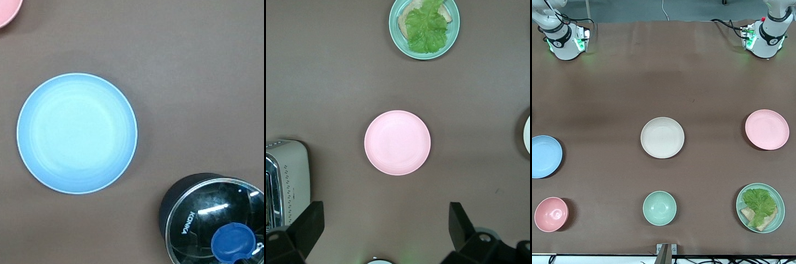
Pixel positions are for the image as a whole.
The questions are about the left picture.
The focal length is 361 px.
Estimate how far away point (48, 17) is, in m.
0.595
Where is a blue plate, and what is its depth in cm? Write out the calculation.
Location: (77, 133)
Endpoints: (34, 90), (119, 176)
Apparent size = √((119 − 34)² + (176 − 90)²) = 121 px
True size ≈ 19.8 cm
Depth = focal length × true size / apparent size = 361 × 19.8 / 121 = 59.1 cm
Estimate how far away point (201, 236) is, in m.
0.533
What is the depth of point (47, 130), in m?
0.610
